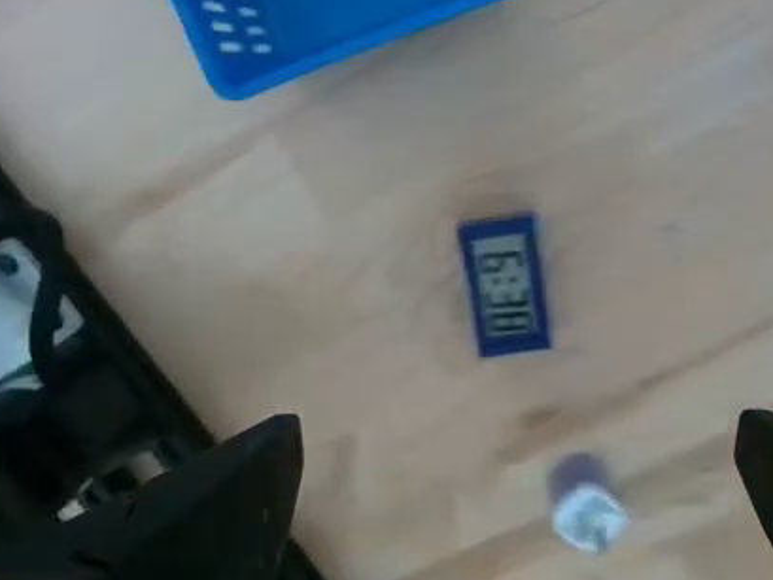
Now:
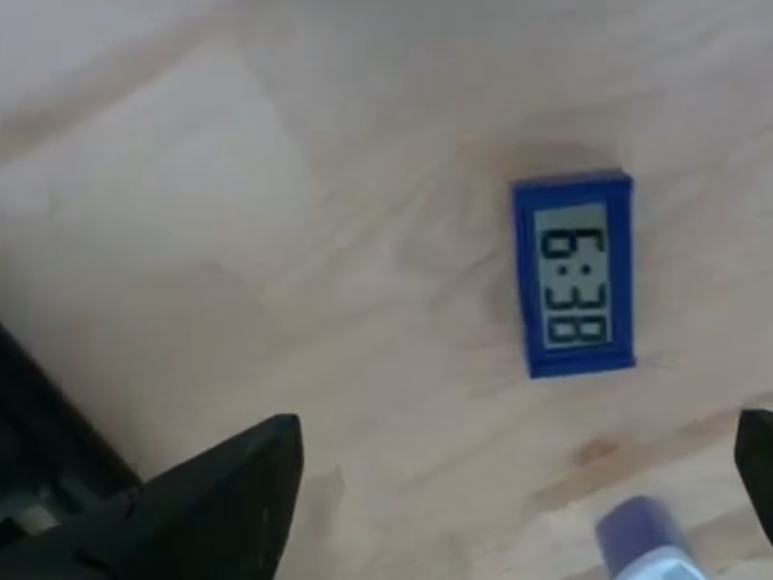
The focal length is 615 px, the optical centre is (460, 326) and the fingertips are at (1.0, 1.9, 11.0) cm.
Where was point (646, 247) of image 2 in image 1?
[557, 265]
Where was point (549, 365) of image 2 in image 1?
[493, 348]
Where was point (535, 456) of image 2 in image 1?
[493, 420]
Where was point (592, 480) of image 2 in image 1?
[540, 440]
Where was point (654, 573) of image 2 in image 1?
[578, 503]
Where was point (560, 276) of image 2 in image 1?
[495, 285]
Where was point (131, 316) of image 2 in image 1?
[211, 321]
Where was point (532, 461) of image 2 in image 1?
[491, 425]
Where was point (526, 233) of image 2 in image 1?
[468, 256]
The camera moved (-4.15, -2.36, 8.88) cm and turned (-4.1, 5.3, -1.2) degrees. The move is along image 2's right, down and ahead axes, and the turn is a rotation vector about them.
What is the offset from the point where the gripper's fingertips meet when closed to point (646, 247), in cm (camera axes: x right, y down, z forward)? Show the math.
In image 1: (557, 265)
Lens distortion: small
With the camera's turn undone = (557, 265) rotated by (4.1, -5.3, 1.2) degrees = (502, 222)
Parallax in x = 502 − 646 = -144 px
Pixels from centre = 502 − 460 = 42 px
Depth = (focal length × move right − pixels from centre × move ahead) / parallax = (615 × (-4.15) − 42 × 8.88) / (-144) = (-2552.25 − 372.96) / (-144) = -2925.21 / (-144) = 20.3 cm
Right of the camera = (x − centre x) × depth / focal length = (646 − 460) × 20.3 / 615 = 6.1 cm
Down from the camera = (y − centre y) × depth / focal length = (247 − 326) × 20.3 / 615 = -2.6 cm
Offset = (right, down, depth) − fingertips = (6.1, -2.6, 20.3) − (1.0, 1.9, 11.0) = (5.1, -4.5, 9.3) cm
Is that point where the fingertips would close? no
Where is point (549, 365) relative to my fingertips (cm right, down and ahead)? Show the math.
In image 1: (493, 348)
Lens distortion: small
With the camera's turn undone = (493, 348) rotated by (4.1, -5.3, 1.2) degrees = (436, 304)
Parallax in x = 436 − 549 = -113 px
Pixels from centre = 436 − 460 = -24 px
Depth = (focal length × move right − pixels from centre × move ahead) / parallax = (615 × (-4.15) − (-24) × 8.88) / (-113) = (-2552.25 − (-213.12)) / (-113) = -2339.13 / (-113) = 20.7 cm
Right of the camera = (x − centre x) × depth / focal length = (549 − 460) × 20.7 / 615 = 3.0 cm
Down from the camera = (y − centre y) × depth / focal length = (365 − 326) × 20.7 / 615 = 1.3 cm
Offset = (right, down, depth) − fingertips = (3.0, 1.3, 20.7) − (1.0, 1.9, 11.0) = (2.0, -0.6, 9.7) cm
Is that point where the fingertips would close? no
